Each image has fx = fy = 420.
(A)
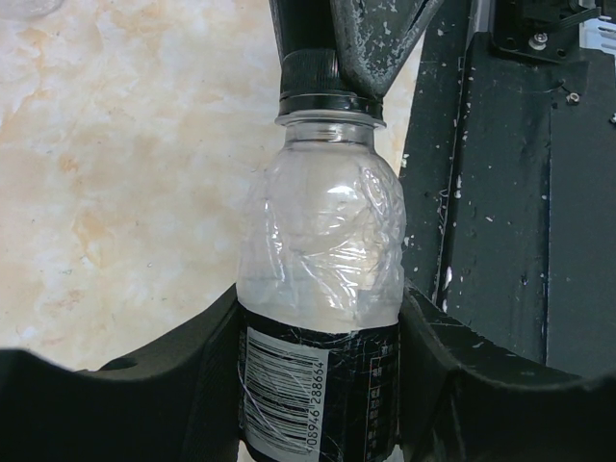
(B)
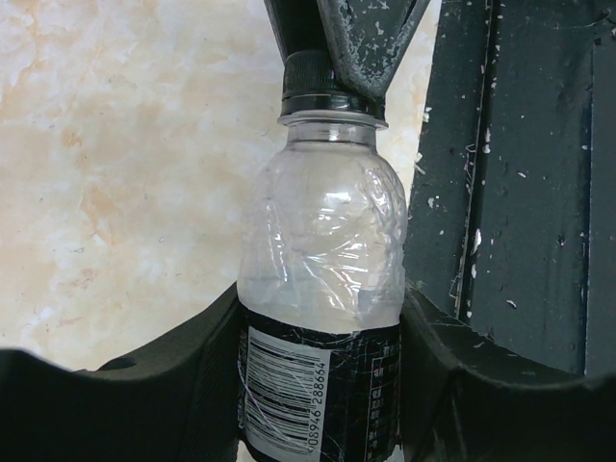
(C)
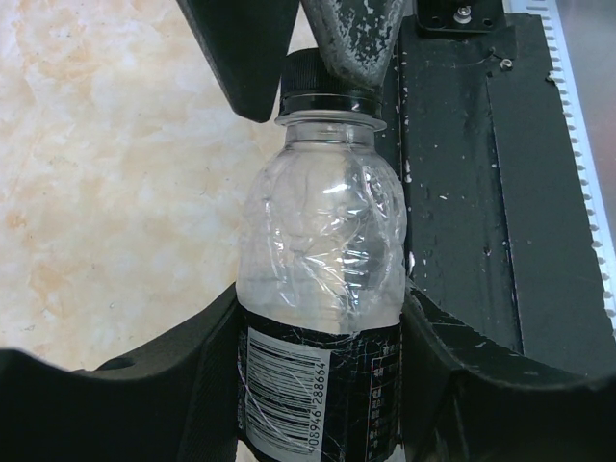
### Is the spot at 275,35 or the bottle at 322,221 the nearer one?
the bottle at 322,221

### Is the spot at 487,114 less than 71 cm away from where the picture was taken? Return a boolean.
true

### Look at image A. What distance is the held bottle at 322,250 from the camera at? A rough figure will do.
10 cm

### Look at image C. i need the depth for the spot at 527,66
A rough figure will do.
31 cm

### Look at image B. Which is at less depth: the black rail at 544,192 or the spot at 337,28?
the spot at 337,28

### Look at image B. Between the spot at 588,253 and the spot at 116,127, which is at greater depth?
the spot at 116,127

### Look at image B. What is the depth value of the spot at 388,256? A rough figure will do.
11 cm

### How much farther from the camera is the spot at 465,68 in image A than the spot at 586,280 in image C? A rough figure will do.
8 cm

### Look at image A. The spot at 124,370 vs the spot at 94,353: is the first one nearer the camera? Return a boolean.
true

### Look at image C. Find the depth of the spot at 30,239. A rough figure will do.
26 cm

